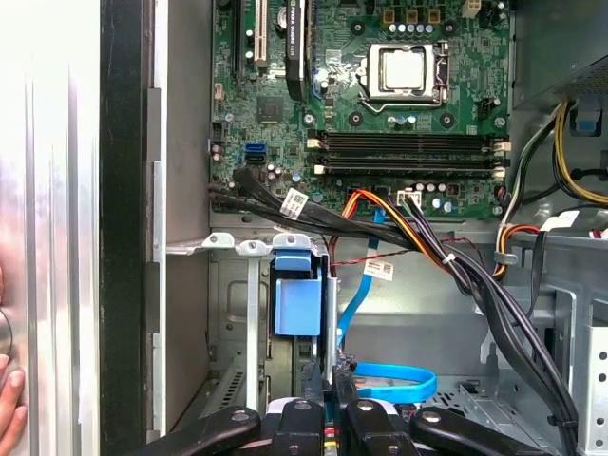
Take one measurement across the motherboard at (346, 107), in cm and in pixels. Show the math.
True span ~ 24.3 cm
Endpoints: (213, 107), (508, 109)
Span in pixels = sqrt((508 - 213)**2 + (109 - 107)**2) = 295 px
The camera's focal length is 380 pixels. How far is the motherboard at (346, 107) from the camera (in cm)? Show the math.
Depth = focal length * true span / span in pixels = 380 * 24.3 / 295 = 31.3 cm
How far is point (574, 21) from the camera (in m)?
0.24
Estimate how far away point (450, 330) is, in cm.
33.2
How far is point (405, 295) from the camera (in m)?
0.33
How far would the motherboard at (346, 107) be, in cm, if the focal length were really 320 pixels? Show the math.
Depth = focal length * true span / span in pixels = 320 * 24.3 / 295 = 26.4 cm
